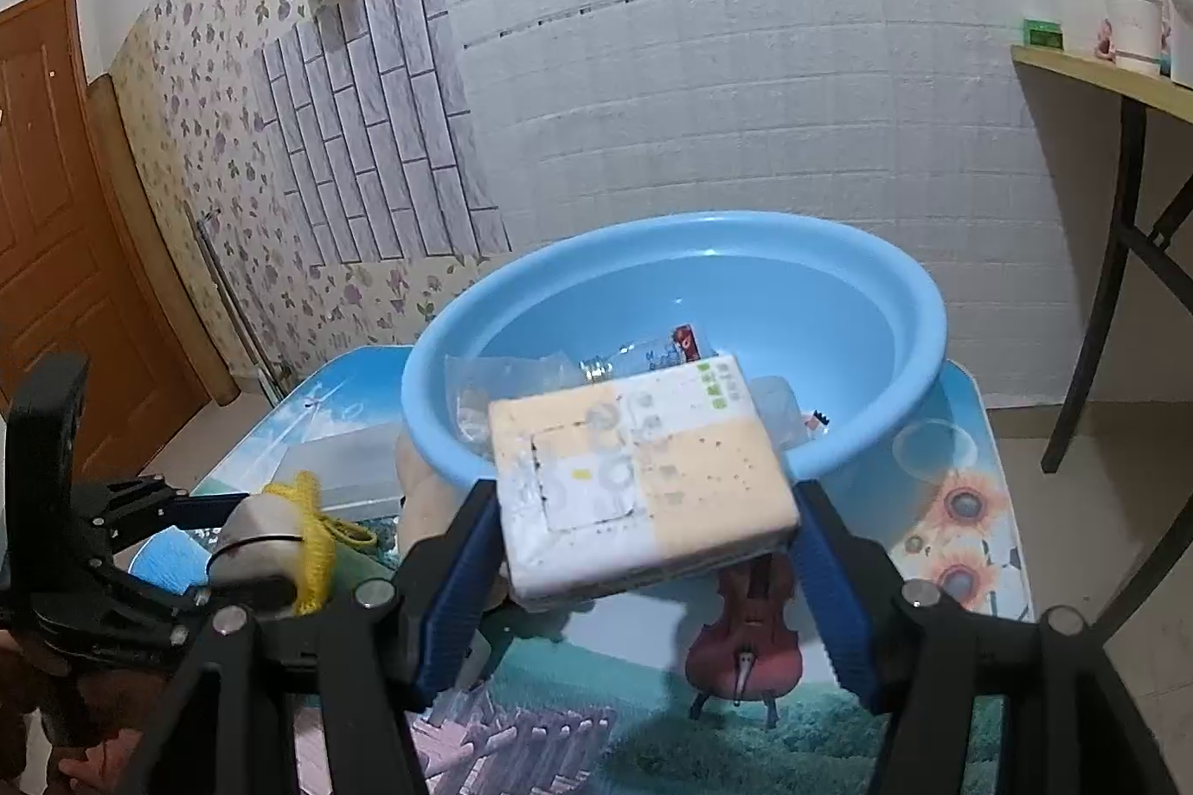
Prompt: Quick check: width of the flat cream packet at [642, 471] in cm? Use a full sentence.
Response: The estimated width of the flat cream packet at [642, 471] is 6.0cm.

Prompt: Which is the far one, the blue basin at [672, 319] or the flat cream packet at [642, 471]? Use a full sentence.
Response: Of the blue basin at [672, 319] and the flat cream packet at [642, 471], the one sitting further away is the blue basin.

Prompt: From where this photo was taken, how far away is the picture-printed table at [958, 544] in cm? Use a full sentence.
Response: From the viewpoint of this photo, the picture-printed table at [958, 544] is 20.2cm away.

